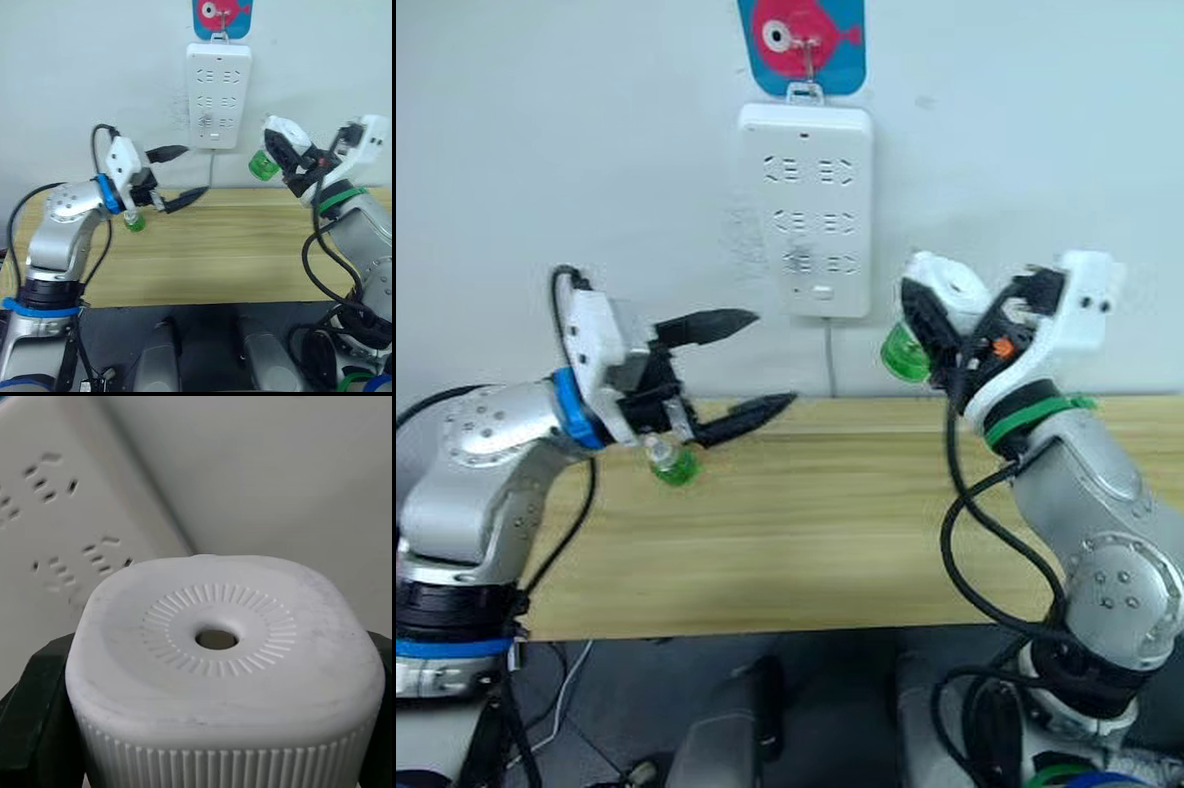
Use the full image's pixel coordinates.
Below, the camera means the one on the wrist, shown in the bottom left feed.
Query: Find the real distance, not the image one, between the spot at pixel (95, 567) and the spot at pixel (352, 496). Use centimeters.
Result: ~12.3 cm
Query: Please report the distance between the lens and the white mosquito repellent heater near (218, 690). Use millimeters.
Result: ~64 mm
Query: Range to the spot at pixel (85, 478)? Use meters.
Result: ~0.171 m
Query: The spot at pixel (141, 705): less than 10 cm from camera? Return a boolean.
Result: True
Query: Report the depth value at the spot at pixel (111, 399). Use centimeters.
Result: ~17.6 cm
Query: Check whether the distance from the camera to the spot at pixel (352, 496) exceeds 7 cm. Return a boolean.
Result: True
